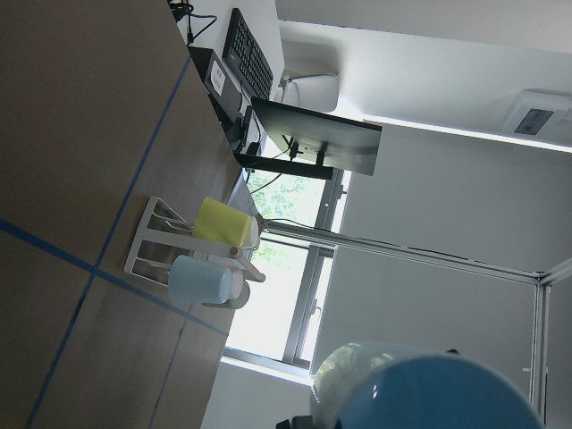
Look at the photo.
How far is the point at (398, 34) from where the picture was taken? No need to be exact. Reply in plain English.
In this image, the depth of the point at (398, 34) is roughly 211 centimetres.
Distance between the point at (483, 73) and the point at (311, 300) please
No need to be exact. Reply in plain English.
Measured point to point, the point at (483, 73) and the point at (311, 300) are 166 centimetres apart.
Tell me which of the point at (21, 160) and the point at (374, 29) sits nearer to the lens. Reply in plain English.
Between the point at (374, 29) and the point at (21, 160), the nearer to the camera turns out to be the point at (21, 160).
